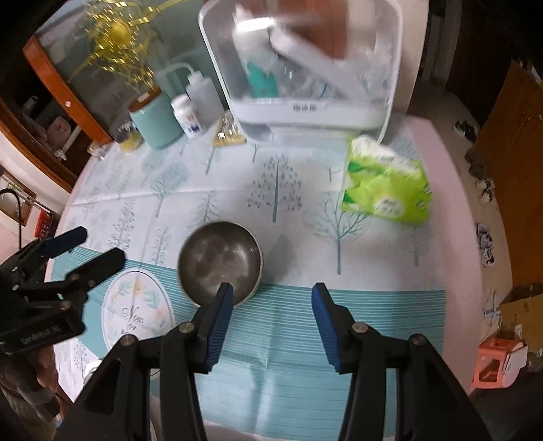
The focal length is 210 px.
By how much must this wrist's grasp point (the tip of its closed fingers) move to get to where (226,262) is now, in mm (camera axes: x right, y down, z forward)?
(-58, -1, 124)

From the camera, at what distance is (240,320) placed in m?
0.254

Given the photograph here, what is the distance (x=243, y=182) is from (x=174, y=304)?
0.736 ft

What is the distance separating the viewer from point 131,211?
365 mm

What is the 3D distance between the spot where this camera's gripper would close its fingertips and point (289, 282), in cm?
13.7

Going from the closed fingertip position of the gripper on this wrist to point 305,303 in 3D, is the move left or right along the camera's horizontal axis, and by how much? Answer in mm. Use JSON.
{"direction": "right", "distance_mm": 41}

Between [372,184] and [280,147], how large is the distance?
0.610ft

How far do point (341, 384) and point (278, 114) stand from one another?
0.373m

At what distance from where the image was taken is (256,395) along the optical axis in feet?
0.689

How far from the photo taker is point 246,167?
0.346 m

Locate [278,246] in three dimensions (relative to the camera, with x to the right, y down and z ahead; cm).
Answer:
(0.8, 1.7, 28.3)

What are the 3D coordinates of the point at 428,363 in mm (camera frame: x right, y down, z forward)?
(58, 49, 49)

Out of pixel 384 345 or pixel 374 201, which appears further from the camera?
pixel 374 201

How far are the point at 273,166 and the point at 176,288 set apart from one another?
251mm

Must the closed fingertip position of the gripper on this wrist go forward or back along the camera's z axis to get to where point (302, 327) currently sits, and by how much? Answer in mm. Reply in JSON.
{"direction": "forward", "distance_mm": 108}

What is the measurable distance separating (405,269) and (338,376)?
0.544 ft

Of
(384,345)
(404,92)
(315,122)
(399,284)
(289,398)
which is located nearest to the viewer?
(384,345)

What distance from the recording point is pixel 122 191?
0.398 m

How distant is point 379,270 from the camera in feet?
0.806

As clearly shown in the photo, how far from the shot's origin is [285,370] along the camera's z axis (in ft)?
0.719

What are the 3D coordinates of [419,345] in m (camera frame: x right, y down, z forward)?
(0.059, 0.045, 0.059)

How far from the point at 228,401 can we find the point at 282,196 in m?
0.313

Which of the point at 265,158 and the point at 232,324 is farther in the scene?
the point at 265,158

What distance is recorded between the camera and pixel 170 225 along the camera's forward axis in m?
0.330

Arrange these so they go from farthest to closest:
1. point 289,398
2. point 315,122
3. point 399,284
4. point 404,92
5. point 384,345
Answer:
1. point 404,92
2. point 315,122
3. point 399,284
4. point 289,398
5. point 384,345

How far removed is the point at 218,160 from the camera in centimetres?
36.7
